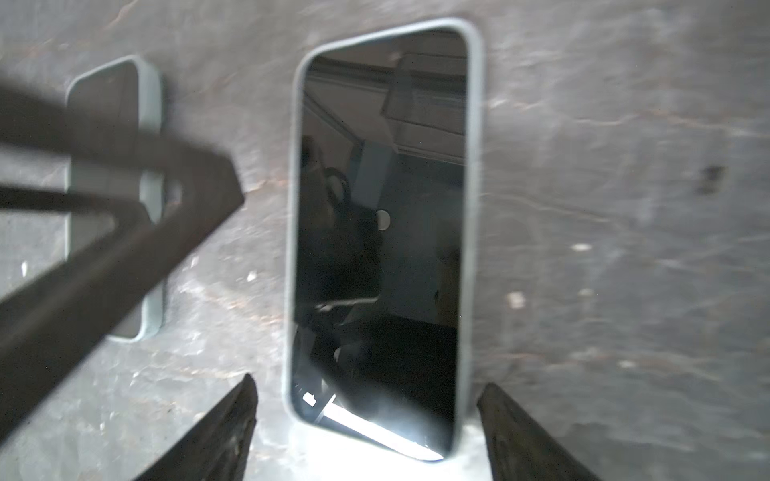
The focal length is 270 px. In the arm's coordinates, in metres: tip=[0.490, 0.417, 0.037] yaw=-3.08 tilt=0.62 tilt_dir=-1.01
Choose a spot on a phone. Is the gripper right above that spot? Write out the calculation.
Phone: at (386, 136)
Spot straight below the gripper: (380, 373)
Offset right in the picture ≈ 0.004 m
Offset up in the picture ≈ 0.094 m
Picture right, in the arm's axes = (cos(yaw), sin(yaw)) = (cos(-3.08), sin(-3.08)) = (-0.998, -0.062)
Picture up, in the arm's axes = (-sin(yaw), cos(yaw)) = (0.062, -0.998)
Move = offset right × picture right + offset up × picture up = 0.004 × (-0.998, -0.062) + 0.094 × (0.062, -0.998) = (0.002, -0.094) m
Target = tip + move = (0.490, 0.417) + (0.002, -0.094) = (0.492, 0.323) m
Length of the move = √(0.002² + (-0.094)²) = 0.094 m
Lined up (within 0.02 m)? 0.094 ≥ 0.02, so no
